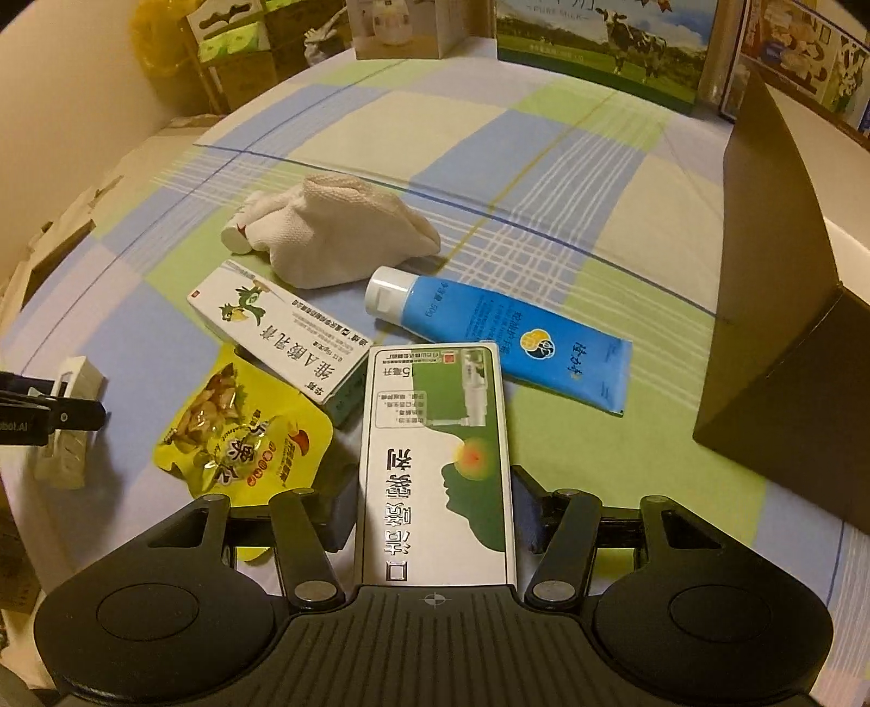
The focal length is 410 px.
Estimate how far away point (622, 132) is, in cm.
32.0
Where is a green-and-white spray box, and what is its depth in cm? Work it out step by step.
Position in the image: (435, 463)
Endpoints: (360, 466), (508, 463)
Span in pixels = sqrt((508 - 360)**2 + (466 - 463)**2) = 148 px
Real span ~ 4.9 cm
Depth = focal length * real span / span in pixels = 410 * 4.9 / 148 = 13.6 cm
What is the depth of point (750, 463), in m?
0.156
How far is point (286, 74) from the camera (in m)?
0.889
